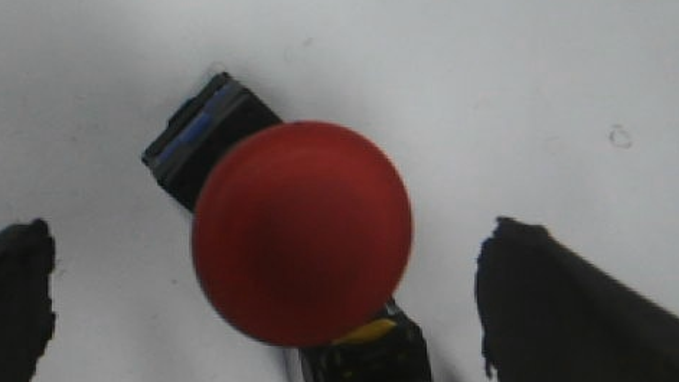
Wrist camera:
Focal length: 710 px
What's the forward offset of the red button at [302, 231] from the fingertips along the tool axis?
Roughly 0.8 centimetres.

